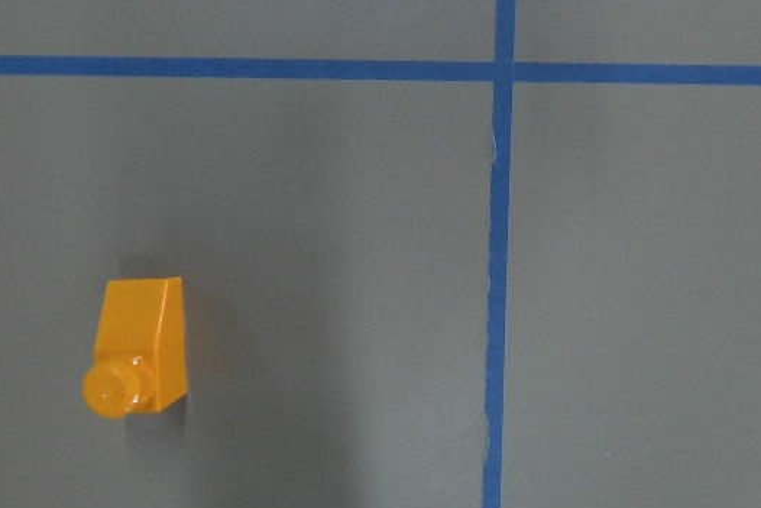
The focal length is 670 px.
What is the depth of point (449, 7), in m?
0.342
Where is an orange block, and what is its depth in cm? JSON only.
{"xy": [136, 375], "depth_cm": 30.6}
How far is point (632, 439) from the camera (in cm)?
35.5
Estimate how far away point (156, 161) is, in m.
0.348
